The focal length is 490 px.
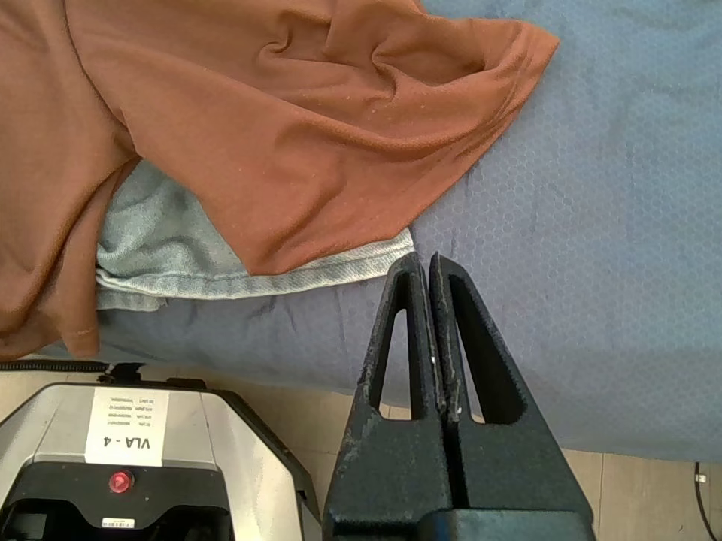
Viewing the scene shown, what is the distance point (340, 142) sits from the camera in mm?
348

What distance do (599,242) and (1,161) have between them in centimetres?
42.8

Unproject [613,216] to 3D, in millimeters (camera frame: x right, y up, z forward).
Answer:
(193, 42, 358)

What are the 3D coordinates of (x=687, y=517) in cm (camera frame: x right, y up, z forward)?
(68.7, -52.1, 97.1)

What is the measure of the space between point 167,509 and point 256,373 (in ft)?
1.33

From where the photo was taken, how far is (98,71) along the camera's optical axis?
0.33 metres

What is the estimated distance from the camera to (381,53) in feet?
1.16

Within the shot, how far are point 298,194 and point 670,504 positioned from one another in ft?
3.57

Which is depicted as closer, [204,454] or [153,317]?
[153,317]

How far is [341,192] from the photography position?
35.3 cm

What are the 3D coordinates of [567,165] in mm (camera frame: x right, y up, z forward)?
(159, 81, 364)

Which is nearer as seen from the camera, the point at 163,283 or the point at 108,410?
the point at 163,283

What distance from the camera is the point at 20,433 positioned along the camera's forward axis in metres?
0.72

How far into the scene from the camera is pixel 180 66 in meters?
0.33

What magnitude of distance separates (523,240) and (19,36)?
0.38m

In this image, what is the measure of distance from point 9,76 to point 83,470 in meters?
0.58

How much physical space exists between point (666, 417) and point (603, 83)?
0.26 m

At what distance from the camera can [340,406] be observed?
3.109 feet

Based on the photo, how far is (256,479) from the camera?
0.70m

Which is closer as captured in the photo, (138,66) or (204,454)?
(138,66)

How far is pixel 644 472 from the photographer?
98.2cm
